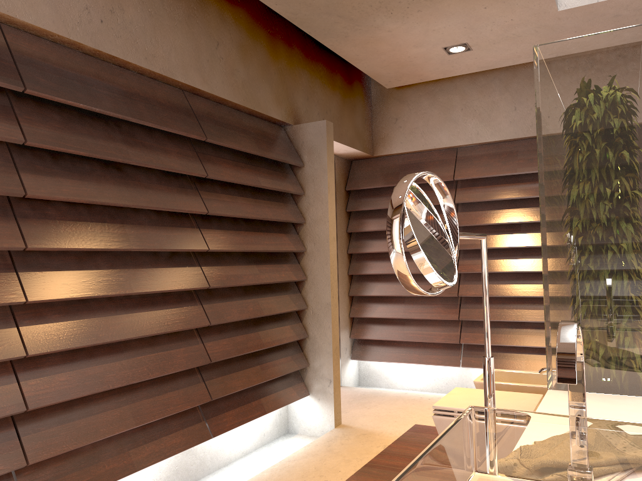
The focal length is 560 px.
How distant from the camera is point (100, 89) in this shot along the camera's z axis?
7.72ft

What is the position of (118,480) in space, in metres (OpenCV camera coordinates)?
(-0.83, 0.98, 2.27)

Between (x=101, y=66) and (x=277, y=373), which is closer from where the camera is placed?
(x=101, y=66)

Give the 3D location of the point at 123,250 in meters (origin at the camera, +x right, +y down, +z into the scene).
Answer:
(-0.84, 0.04, 2.36)

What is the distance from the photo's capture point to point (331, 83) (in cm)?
429

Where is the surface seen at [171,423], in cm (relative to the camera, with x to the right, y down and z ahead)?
(-71, 87, 264)

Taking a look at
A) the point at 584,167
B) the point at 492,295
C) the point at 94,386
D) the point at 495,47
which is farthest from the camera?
the point at 492,295

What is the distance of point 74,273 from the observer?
7.20ft

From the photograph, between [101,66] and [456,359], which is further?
[456,359]

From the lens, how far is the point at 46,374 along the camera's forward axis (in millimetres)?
2072

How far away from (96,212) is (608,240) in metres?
1.96

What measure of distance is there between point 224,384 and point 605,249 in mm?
1958

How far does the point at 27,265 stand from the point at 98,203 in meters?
0.37

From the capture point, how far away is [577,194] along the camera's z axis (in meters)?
1.88

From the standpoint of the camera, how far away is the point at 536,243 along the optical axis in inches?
166

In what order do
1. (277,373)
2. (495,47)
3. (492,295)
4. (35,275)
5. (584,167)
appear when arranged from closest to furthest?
(584,167) < (35,275) < (277,373) < (495,47) < (492,295)

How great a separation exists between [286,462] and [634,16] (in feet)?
10.9

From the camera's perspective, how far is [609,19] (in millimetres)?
3386

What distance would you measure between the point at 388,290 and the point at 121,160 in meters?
2.92

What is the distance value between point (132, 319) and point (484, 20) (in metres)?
2.63

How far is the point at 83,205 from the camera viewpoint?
2304 mm

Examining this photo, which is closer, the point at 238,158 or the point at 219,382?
the point at 219,382

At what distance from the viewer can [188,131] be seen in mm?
2738
